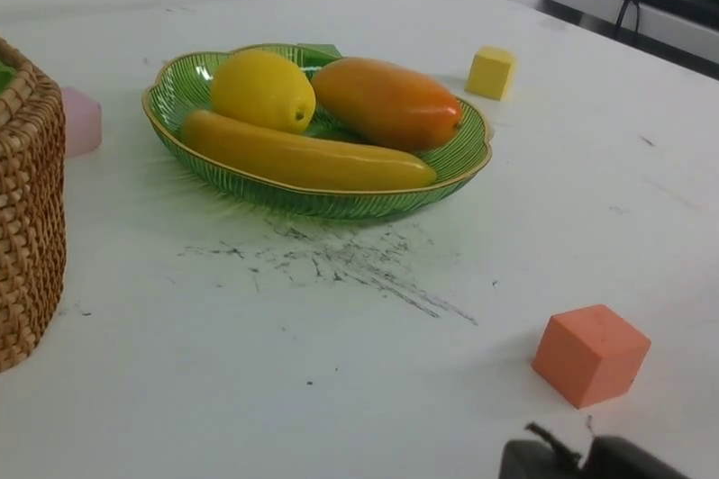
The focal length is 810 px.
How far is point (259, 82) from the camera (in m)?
0.561
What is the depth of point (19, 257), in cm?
35.2
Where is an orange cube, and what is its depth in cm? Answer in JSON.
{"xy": [589, 353], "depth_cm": 39.9}
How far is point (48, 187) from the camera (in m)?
0.361
